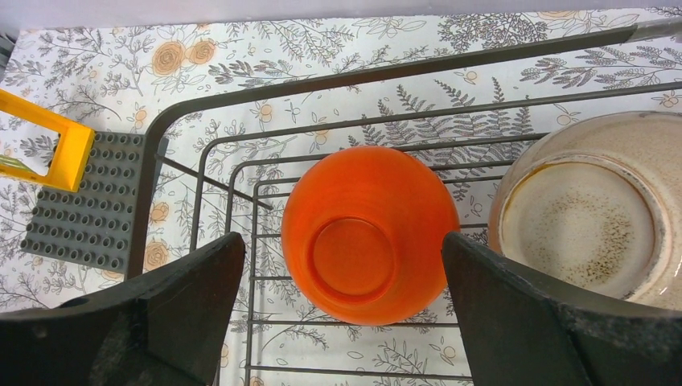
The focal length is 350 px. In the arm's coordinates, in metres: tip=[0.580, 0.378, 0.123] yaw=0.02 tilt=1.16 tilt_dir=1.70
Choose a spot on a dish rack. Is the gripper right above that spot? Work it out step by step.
Dish rack: at (657, 28)
Where the gripper would land: (355, 246)
Error right in the picture ≈ 0.137 m
Error up in the picture ≈ 0.085 m
Picture right, in the arm's axes = (cos(yaw), sin(yaw)) = (cos(0.02), sin(0.02)) = (1.000, 0.020)
Picture up, in the arm's axes = (-sin(yaw), cos(yaw)) = (-0.020, 1.000)
Move = error right · picture right + error up · picture up = 0.137 · (1.000, 0.020) + 0.085 · (-0.020, 1.000) = (0.135, 0.088) m
New position = tip + move = (0.580, 0.378) + (0.135, 0.088) = (0.715, 0.466) m
Length of the move = √(0.135² + 0.088²) = 0.161 m
Lined up (within 0.02 m)? 0.161 ≥ 0.02, so no
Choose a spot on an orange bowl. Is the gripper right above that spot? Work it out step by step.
Orange bowl: at (370, 212)
Where the gripper would land: (355, 246)
Error right in the picture ≈ 0.008 m
Error up in the picture ≈ 0.017 m
Picture right, in the arm's axes = (cos(yaw), sin(yaw)) = (cos(0.02), sin(0.02)) = (1.000, 0.020)
Picture up, in the arm's axes = (-sin(yaw), cos(yaw)) = (-0.020, 1.000)
Move = error right · picture right + error up · picture up = 0.008 · (1.000, 0.020) + 0.017 · (-0.020, 1.000) = (0.008, 0.017) m
New position = tip + move = (0.580, 0.378) + (0.008, 0.017) = (0.588, 0.395) m
Length of the move = √(0.008² + 0.017²) = 0.019 m
Lined up (within 0.02 m)? 0.019 < 0.02, so yes
